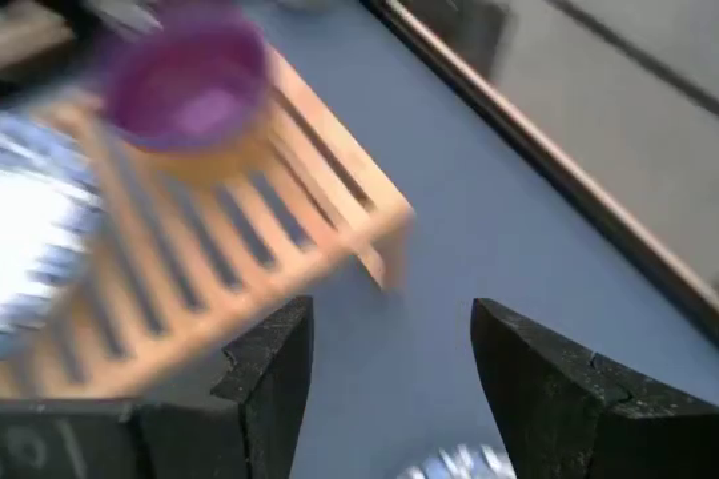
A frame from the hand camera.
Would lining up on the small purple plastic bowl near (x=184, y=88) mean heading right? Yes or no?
No

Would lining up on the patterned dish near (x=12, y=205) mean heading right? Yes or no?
No

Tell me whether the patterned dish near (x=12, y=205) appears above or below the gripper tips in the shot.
Above

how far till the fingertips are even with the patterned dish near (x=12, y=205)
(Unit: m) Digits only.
0.190

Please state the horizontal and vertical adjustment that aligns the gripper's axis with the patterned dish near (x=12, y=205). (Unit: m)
left: 0.252; down: 0.026

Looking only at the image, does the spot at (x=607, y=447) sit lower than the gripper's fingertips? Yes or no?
Yes

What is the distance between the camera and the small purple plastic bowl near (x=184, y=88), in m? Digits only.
0.324

